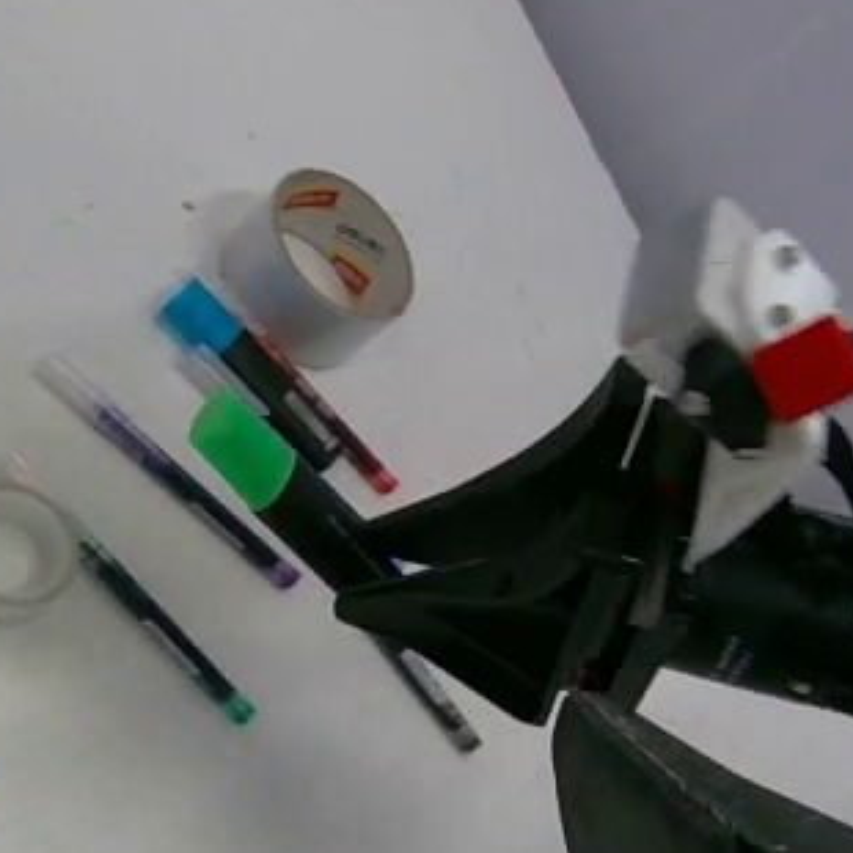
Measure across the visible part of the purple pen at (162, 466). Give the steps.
Actual size ≈ 14.1 cm
Opposite edges: (42, 361), (294, 582)
Size in pixels = √((294 - 42)² + (582 - 361)²) = 335 px
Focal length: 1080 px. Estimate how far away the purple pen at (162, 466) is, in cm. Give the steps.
Distance = focal length × actual size / size in pixels = 1080 × 14.1 / 335 = 45.5 cm
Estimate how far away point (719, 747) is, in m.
0.622
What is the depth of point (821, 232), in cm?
73.2
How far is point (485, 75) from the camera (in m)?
0.716
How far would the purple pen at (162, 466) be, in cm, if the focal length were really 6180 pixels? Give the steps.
Distance = focal length × actual size / size in pixels = 6180 × 14.1 / 335 = 260.1 cm
